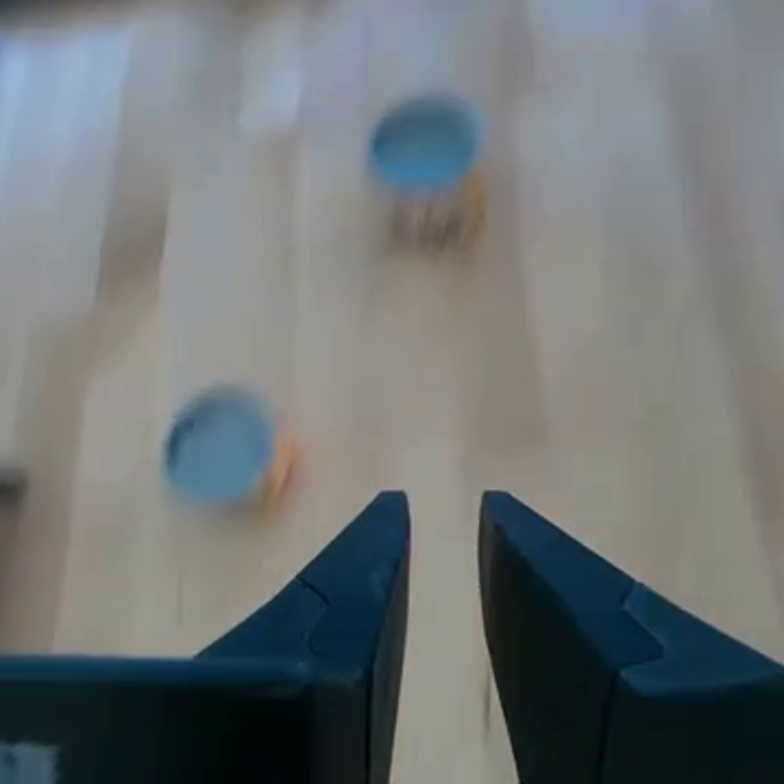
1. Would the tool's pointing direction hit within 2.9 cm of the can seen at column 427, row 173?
No
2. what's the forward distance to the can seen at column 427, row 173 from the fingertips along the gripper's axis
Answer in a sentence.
Along the gripper's pointing direction, the can seen at column 427, row 173 lies ahead of the fingertips by 328 mm.
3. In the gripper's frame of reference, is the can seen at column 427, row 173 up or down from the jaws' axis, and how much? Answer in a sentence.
The gripper's vertical error to the can seen at column 427, row 173, expressed in its own frame, is 39 mm up.
